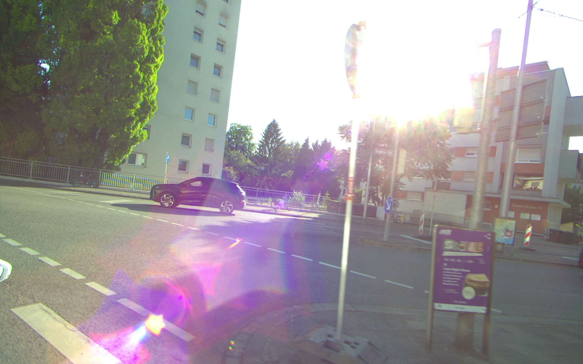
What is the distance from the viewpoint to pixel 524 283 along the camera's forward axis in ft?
23.8

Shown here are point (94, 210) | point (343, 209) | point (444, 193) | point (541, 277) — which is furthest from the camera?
point (444, 193)

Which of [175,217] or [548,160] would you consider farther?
[548,160]

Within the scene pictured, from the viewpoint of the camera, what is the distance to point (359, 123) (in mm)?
2621

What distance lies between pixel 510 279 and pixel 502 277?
0.17 m

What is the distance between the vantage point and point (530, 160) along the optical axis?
30320 millimetres

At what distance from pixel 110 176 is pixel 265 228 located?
685 inches

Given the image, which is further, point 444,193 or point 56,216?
point 444,193

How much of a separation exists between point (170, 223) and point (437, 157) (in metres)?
20.4

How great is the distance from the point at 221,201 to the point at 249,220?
263 cm

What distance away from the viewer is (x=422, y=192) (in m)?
38.4

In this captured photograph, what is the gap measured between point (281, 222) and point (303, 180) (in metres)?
64.3

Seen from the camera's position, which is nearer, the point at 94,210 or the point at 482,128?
the point at 482,128

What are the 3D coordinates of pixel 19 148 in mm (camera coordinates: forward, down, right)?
(19780, -2652, -18024)

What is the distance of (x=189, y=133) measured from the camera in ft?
106

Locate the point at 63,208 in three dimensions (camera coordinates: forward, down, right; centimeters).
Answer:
(934, 54, -713)

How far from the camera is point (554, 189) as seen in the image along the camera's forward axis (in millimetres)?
31048

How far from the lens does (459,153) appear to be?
117 feet

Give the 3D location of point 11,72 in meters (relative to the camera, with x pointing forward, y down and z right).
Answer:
(17.66, -6.68, -16.61)

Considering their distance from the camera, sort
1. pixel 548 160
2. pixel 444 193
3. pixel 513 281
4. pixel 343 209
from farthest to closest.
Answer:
pixel 444 193
pixel 548 160
pixel 343 209
pixel 513 281

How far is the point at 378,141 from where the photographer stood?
908 inches

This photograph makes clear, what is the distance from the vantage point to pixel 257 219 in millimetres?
13935

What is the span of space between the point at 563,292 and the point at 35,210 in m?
13.6
